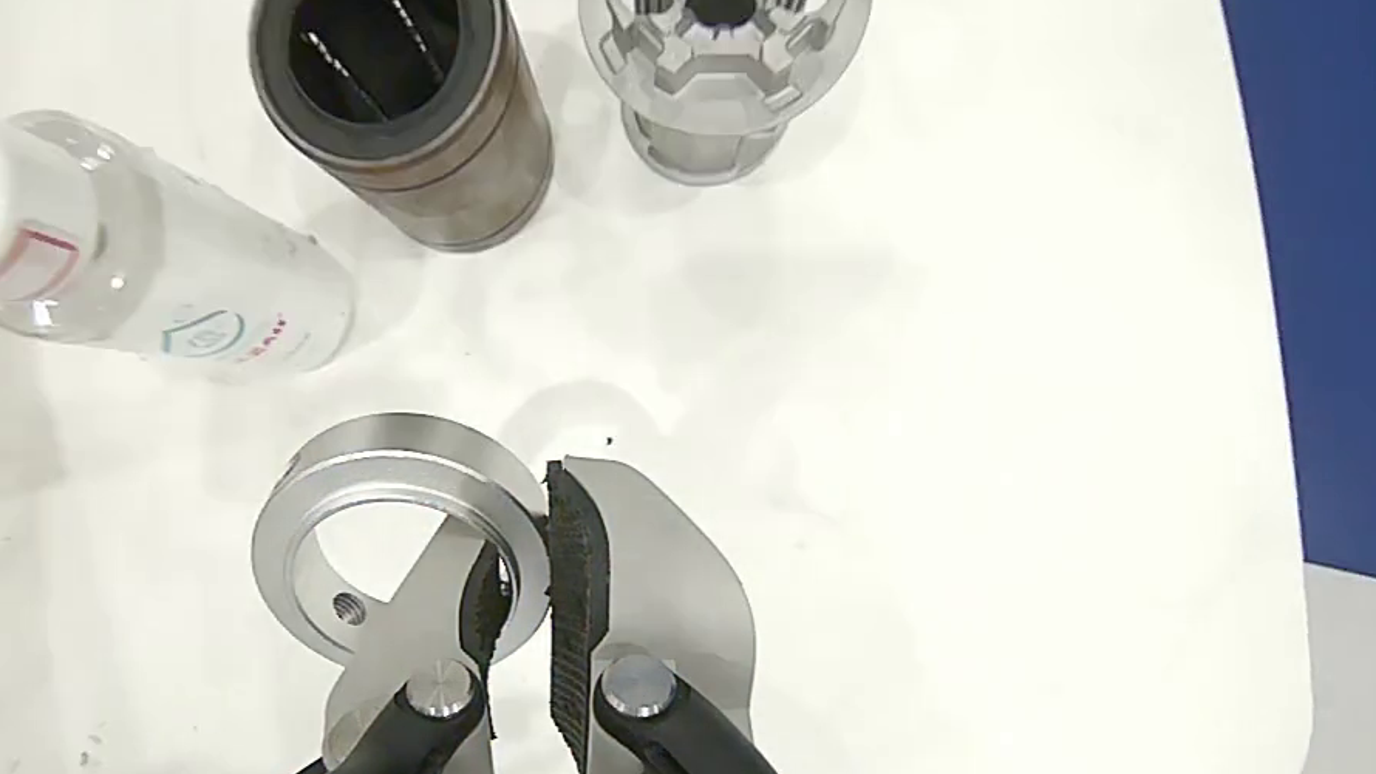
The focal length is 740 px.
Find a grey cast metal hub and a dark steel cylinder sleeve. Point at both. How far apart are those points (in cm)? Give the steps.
Grey cast metal hub: pixel (719, 23), depth: about 14.7 cm
Dark steel cylinder sleeve: pixel (424, 113), depth: about 13.6 cm
Gap across the image: about 6.2 cm
Depth gap = 14.7 - 13.6 = 1.1 cm
Total distance = sqrt(gap across the image^2 + depth gap^2) = sqrt(6.2^2 + 1.1^2) = 6.3 cm
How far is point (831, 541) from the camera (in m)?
0.207
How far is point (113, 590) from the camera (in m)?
0.225
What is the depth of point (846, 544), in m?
0.206
